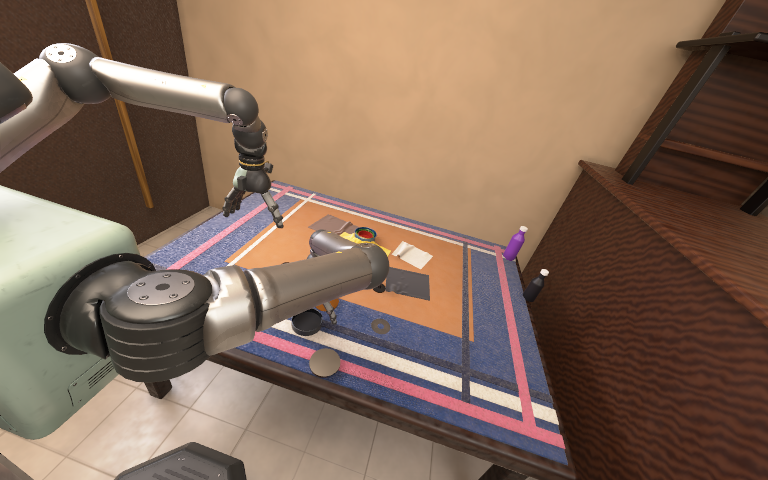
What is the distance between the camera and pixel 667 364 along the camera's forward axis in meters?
0.990

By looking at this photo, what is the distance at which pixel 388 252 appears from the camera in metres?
1.524

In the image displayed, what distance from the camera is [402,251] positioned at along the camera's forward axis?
5.023ft

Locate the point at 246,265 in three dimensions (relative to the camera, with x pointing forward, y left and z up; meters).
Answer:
(1.253, 0.597, -0.111)

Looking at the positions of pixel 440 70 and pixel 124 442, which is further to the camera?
pixel 440 70

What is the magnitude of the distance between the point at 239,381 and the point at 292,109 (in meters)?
1.870

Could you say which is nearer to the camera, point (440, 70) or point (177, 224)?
point (440, 70)

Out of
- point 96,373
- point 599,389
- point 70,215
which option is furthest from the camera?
point 599,389

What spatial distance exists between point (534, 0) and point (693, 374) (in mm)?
1864

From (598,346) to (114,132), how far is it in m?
3.021

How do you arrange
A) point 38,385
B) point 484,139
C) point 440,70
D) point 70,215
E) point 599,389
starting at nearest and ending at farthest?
point 38,385
point 70,215
point 599,389
point 440,70
point 484,139

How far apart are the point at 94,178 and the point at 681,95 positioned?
3314 millimetres

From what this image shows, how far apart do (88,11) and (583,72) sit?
2785mm

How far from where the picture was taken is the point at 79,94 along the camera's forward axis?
1.759 ft

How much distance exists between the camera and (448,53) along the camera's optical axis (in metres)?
1.788

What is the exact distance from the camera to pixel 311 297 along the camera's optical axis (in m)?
0.465

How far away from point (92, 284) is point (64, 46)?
49.8 centimetres

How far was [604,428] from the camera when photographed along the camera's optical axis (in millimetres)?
1167

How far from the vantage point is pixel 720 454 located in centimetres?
77.8

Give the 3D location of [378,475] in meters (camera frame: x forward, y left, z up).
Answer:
(1.328, 0.025, -1.085)

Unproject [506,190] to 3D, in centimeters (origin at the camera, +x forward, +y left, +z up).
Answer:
(212.4, -90.2, 36.5)

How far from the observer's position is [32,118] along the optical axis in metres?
0.490

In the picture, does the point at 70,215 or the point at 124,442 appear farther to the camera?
the point at 124,442
